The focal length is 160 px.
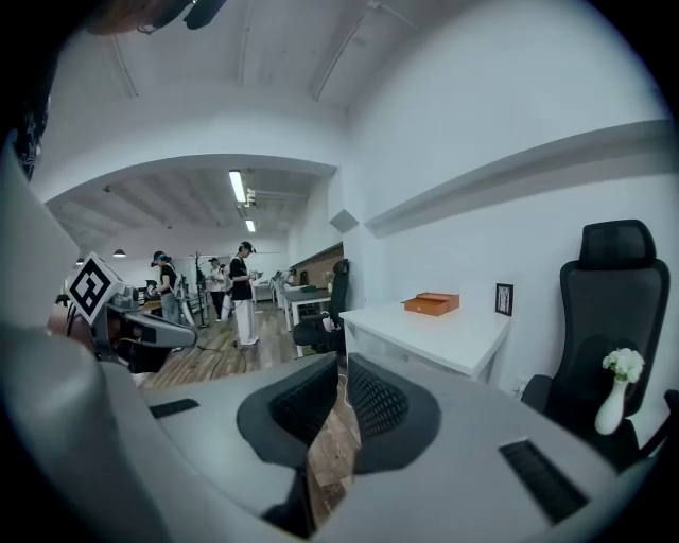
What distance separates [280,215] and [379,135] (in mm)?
4729

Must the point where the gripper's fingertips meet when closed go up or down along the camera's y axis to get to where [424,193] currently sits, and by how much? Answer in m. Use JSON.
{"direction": "up", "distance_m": 0.585}

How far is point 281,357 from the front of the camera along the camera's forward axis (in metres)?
2.016

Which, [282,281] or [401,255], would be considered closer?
[401,255]

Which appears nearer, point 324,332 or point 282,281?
point 324,332

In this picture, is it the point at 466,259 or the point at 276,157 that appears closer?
the point at 466,259

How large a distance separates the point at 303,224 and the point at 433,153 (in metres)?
3.912

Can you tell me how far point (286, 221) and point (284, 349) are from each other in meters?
4.684

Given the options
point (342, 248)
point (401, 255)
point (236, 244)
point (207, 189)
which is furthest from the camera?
point (236, 244)

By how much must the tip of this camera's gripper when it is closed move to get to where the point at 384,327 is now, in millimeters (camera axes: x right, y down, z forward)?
(215, 203, 630)

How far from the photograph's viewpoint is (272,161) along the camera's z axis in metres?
1.450

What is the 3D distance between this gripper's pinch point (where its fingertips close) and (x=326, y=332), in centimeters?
156.6

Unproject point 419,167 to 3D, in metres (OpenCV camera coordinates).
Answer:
(0.528, -0.724, 0.900)

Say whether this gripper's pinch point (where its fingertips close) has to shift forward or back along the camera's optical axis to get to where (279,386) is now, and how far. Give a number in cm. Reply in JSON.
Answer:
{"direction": "back", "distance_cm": 5.3}

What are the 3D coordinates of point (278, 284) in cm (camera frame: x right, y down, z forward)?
(-221.7, 37.9, 541.9)

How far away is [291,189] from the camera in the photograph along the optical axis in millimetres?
3718

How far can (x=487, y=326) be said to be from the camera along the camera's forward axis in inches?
21.20

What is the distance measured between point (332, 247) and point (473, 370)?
2.431m

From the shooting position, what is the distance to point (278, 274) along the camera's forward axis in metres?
5.538

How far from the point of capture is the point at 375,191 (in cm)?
136.4

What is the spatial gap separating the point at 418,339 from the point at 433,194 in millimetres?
935

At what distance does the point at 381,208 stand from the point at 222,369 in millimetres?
2597

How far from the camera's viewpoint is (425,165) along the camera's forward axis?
2.797ft

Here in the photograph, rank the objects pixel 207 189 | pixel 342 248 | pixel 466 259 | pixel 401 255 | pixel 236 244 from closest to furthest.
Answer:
pixel 466 259 < pixel 401 255 < pixel 342 248 < pixel 207 189 < pixel 236 244

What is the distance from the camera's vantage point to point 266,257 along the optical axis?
557.9 centimetres

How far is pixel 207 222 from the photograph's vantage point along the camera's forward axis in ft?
15.448

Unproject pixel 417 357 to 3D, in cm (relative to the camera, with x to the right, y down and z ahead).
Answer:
(27.3, 30.1, 50.5)
